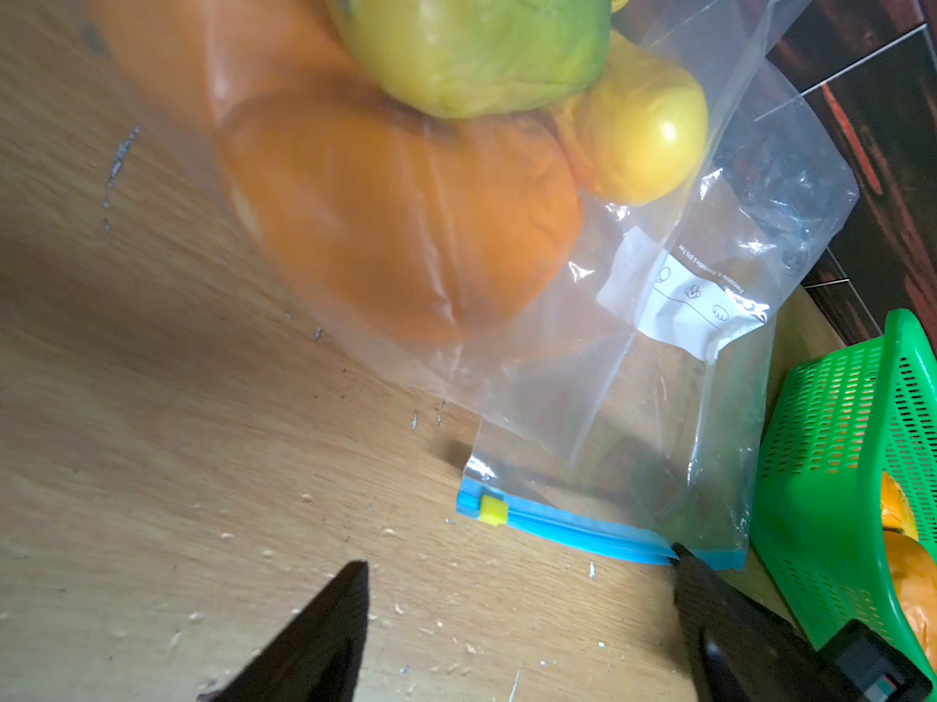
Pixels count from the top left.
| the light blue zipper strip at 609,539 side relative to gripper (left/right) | Right. |
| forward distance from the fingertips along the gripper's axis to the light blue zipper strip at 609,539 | 96 mm. |
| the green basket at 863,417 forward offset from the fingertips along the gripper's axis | 167 mm. |
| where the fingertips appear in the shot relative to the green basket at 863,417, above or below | Below. |
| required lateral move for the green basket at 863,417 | Right. |
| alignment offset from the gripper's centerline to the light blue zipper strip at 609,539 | Right 54 mm, down 104 mm. |
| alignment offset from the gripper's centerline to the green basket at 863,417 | Right 245 mm, down 74 mm. |
